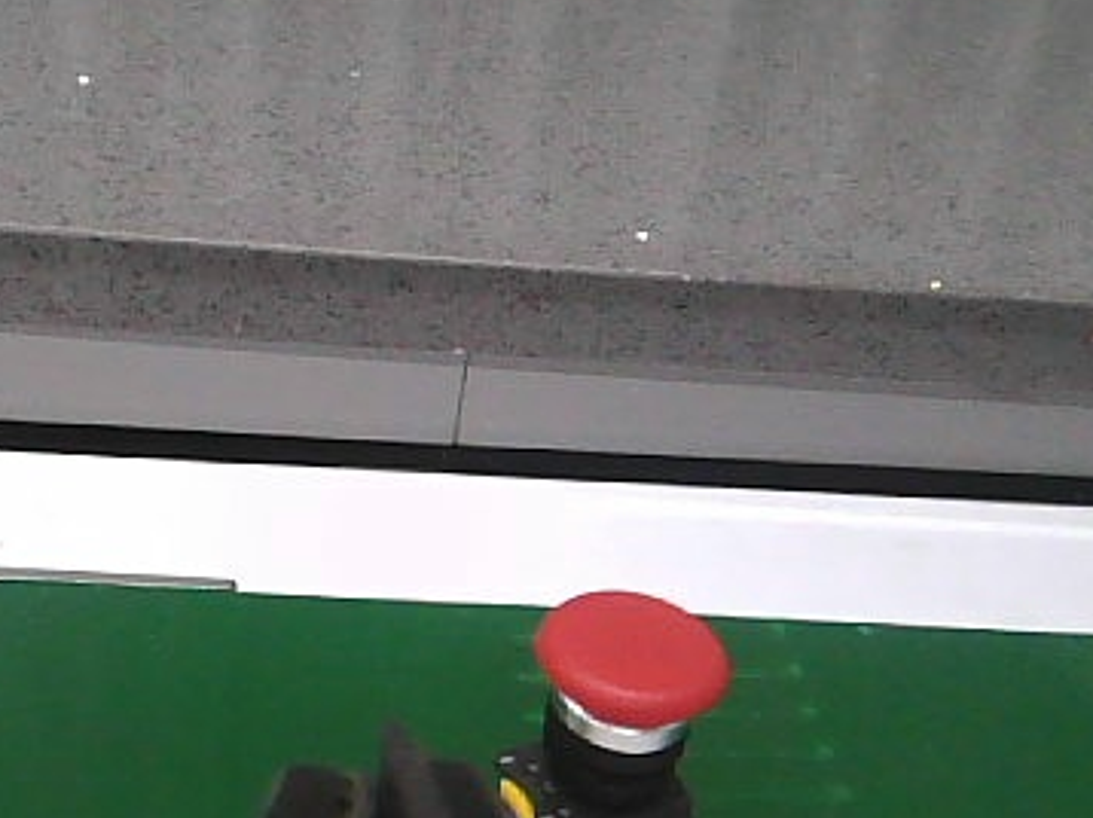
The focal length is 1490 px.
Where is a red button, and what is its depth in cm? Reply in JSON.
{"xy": [645, 663], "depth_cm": 30.4}
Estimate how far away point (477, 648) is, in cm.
41.2
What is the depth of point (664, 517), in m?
0.594
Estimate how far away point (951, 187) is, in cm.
64.0
